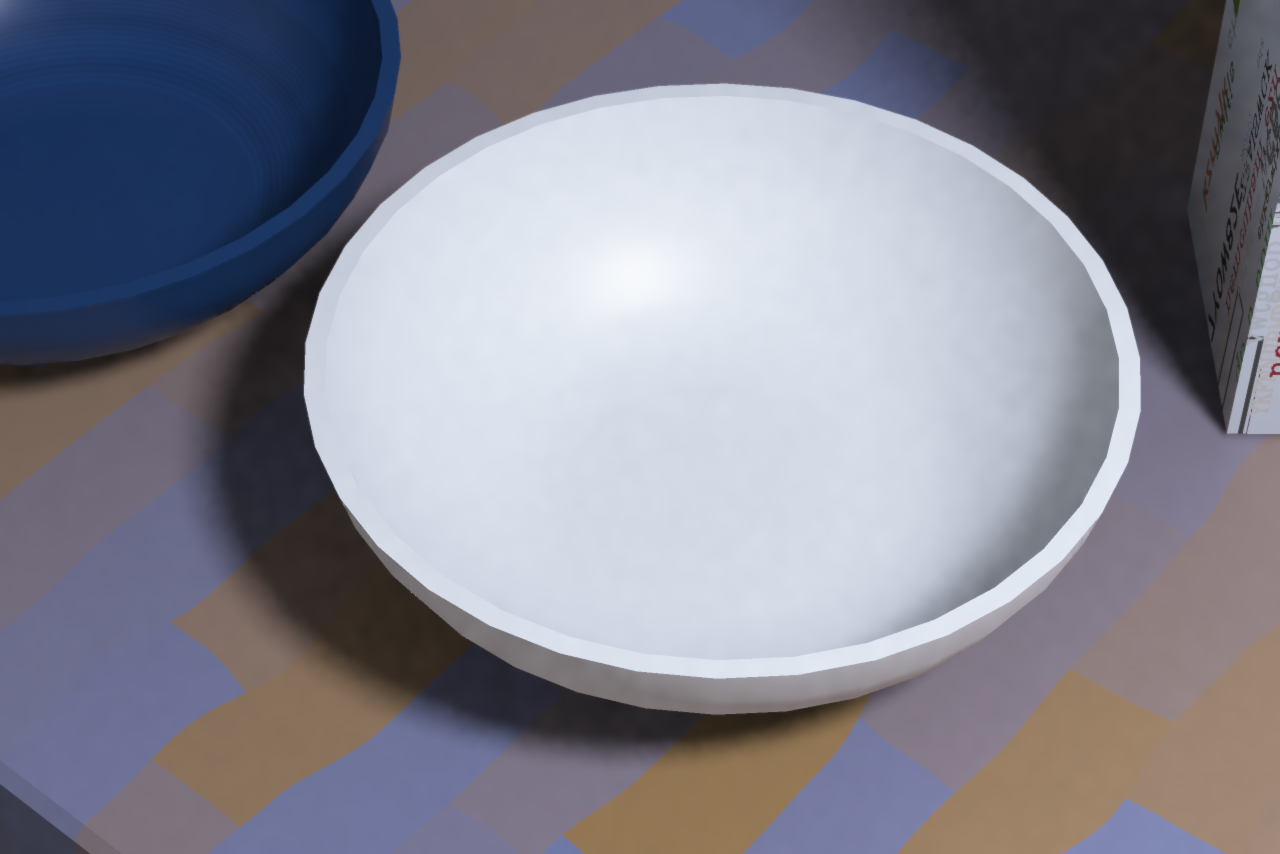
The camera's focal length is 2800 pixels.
camera-nearest of the point at (x=402, y=533) and the point at (x=236, y=203) ... point at (x=402, y=533)
measured distance the point at (x=802, y=744) to the bowl at (x=722, y=394) (cm) ... 6.6
the point at (x=966, y=705) observed depth (cm) ... 40.0
depth at the bowl at (x=722, y=394) (cm) ... 43.7
depth reading for the point at (x=582, y=92) (cm) ... 49.4
